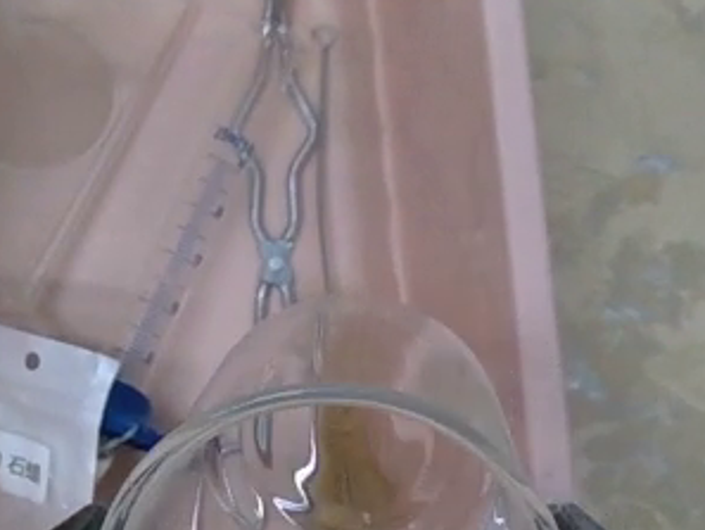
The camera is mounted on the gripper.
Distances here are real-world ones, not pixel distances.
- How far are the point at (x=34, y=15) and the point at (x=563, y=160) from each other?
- 0.220 m
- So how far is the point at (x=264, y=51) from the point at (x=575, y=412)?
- 0.194 m
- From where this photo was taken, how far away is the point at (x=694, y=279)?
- 0.437 m
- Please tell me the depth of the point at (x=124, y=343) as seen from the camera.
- 0.389 m
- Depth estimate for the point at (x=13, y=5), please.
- 0.402 m
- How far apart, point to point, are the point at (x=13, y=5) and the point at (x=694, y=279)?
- 0.298 m
